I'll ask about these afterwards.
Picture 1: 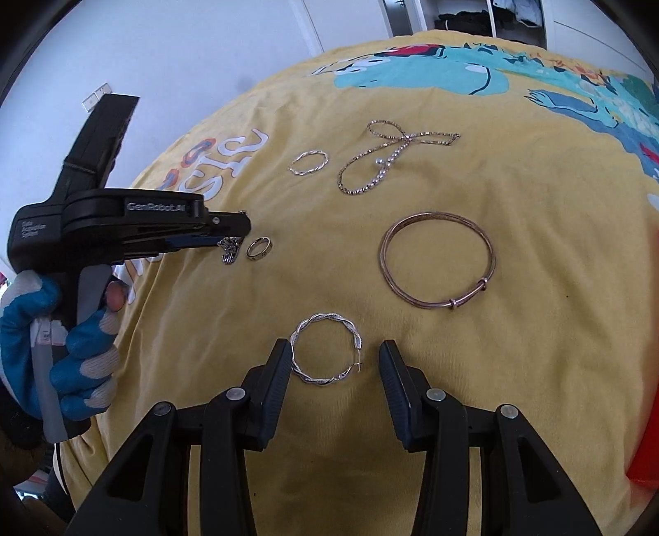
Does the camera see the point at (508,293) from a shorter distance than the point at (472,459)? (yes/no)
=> No
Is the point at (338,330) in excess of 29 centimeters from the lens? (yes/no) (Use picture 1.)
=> No
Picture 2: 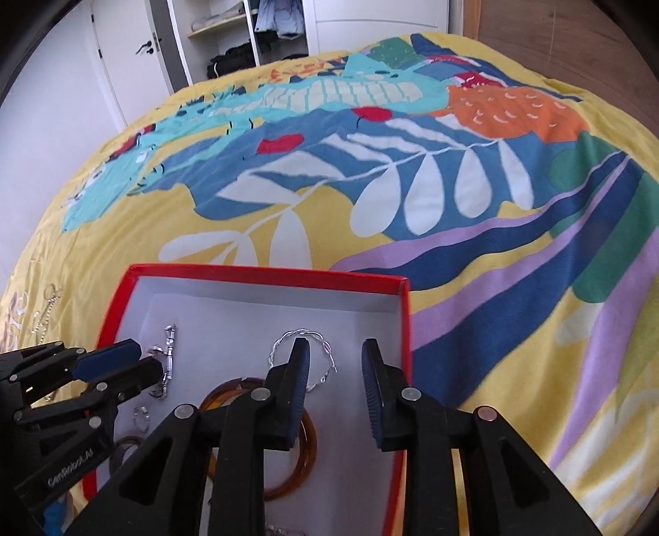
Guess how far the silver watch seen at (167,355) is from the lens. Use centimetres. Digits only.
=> 14.8
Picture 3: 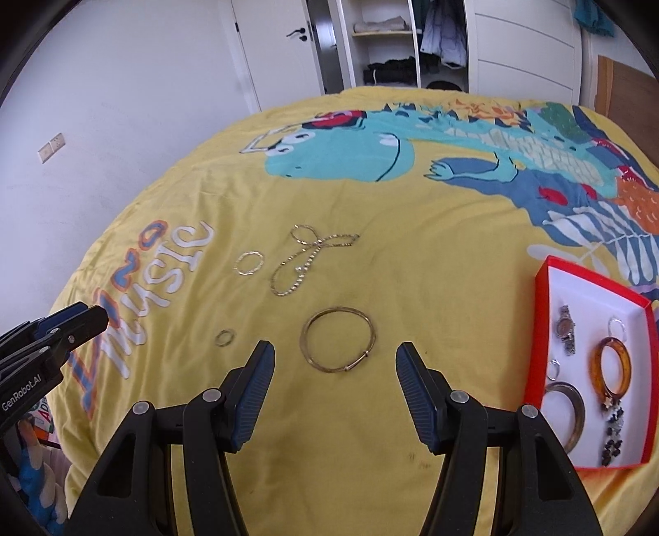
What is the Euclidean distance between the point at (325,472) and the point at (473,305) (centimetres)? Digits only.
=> 20.2
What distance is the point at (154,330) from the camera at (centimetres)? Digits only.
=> 26.1
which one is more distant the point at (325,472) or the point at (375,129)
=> point at (375,129)
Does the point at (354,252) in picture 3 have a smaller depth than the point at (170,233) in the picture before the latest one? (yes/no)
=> No
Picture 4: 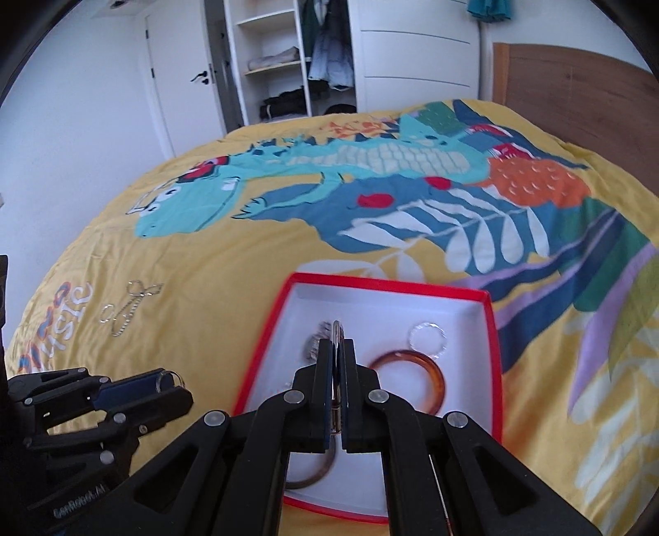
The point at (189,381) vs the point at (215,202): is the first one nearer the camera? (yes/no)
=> Yes
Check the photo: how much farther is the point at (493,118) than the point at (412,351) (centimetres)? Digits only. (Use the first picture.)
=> 7.1
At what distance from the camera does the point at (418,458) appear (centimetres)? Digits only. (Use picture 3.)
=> 15.1
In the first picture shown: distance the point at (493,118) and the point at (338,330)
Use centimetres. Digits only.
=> 25.5
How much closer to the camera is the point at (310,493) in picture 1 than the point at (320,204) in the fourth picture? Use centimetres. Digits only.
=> 32.5
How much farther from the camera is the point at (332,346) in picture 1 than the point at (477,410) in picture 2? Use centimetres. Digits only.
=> 5.8
